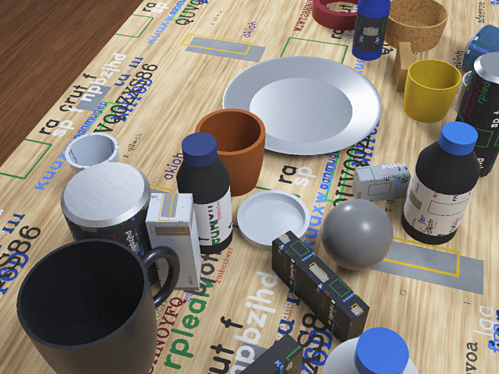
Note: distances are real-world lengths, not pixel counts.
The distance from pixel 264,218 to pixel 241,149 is 3.6 inches.
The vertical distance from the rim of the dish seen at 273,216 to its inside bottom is 0.4 inches.
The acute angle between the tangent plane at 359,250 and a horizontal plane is 64°.
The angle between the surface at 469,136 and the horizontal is 0°.
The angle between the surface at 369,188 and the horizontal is 90°.
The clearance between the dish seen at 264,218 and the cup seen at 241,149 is 0.5 inches.
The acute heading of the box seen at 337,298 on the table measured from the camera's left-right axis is 53°.
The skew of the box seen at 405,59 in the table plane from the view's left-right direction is 82°.
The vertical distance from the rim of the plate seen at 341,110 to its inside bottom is 0.5 inches.
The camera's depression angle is 47°.
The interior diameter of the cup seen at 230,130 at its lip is 2.5 inches.
